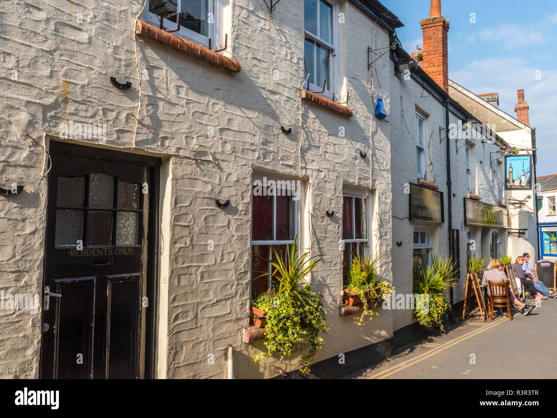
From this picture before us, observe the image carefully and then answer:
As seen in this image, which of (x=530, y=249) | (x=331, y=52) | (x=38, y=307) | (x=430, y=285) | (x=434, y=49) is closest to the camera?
(x=38, y=307)

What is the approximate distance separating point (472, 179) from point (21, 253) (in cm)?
1475

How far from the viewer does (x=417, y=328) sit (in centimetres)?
940

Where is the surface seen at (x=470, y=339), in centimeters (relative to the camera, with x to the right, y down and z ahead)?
(424, 287, 922)

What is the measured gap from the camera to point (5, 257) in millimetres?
3050

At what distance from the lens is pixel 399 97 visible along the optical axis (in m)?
9.27

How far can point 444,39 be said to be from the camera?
40.0ft

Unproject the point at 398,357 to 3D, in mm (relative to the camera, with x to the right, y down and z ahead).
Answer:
(2230, 2754, 7767)

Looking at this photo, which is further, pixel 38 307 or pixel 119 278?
pixel 119 278

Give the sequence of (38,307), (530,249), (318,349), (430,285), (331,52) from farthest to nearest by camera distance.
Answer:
(530,249) > (430,285) > (331,52) > (318,349) > (38,307)

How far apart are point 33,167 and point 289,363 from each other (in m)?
3.78

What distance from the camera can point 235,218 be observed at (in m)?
4.84

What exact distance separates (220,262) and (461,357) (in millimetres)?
5384

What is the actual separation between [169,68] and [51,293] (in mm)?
2395

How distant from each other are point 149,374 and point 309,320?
1.95 m

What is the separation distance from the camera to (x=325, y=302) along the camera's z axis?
606 centimetres

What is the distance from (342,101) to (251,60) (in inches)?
88.6

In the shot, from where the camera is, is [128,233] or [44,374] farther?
[128,233]

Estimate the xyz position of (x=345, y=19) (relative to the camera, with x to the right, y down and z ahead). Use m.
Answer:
(1.14, -3.23, 7.09)

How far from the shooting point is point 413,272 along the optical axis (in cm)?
961

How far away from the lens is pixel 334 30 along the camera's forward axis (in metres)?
7.00

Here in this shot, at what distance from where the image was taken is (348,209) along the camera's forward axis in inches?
278

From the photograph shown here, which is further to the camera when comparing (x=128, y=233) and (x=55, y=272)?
(x=128, y=233)
